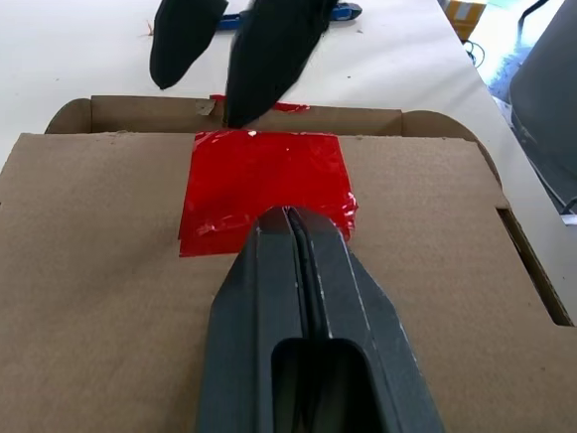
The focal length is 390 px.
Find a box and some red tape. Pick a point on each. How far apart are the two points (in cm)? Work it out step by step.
Box: pixel (74, 308), depth ≈ 9.2 cm
Red tape: pixel (246, 172), depth ≈ 11.9 cm
Difference in the image plane ≈ 5.2 cm
Depth difference = 11.9 − 9.2 = 2.7 cm
Distance = √(difference in the image plane² + depth difference²) = √(5.2² + 2.7²) = 5.9 cm
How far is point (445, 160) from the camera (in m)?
0.128
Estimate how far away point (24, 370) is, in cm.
8.3
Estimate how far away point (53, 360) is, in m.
0.085
